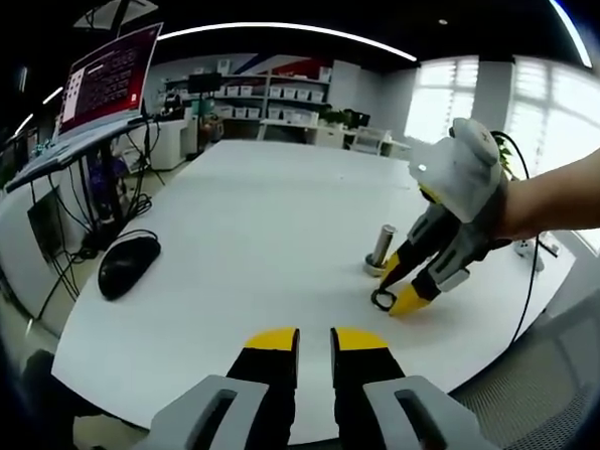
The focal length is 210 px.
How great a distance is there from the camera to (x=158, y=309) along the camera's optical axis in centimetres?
17.9

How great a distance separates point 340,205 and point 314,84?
532.7cm

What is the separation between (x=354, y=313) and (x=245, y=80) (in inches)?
224.44

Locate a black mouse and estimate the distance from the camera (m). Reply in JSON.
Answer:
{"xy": [128, 265], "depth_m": 0.196}

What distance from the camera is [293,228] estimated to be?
1.155ft

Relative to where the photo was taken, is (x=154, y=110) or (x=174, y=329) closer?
(x=174, y=329)

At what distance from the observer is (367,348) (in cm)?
7.8

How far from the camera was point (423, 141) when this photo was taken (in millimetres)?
3305

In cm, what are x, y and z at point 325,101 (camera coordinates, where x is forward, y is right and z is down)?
(469.6, 60.7, -311.6)

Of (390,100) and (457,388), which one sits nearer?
(457,388)

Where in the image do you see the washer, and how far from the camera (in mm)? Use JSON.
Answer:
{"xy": [382, 299], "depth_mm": 233}

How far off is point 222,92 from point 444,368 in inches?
229.24

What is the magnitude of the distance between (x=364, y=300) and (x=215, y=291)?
0.171 m

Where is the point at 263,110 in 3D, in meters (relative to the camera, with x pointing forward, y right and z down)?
(4.647, -0.920, -2.811)

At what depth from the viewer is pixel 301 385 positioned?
0.461ft

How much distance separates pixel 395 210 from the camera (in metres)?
0.474

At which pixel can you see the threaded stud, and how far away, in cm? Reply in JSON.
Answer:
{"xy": [381, 247], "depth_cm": 25.6}

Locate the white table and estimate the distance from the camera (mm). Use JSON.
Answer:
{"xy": [249, 220], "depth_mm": 355}

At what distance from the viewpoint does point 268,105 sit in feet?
15.173

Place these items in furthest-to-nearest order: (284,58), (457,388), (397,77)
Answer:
(284,58)
(397,77)
(457,388)

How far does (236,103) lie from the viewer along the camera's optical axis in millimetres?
4504
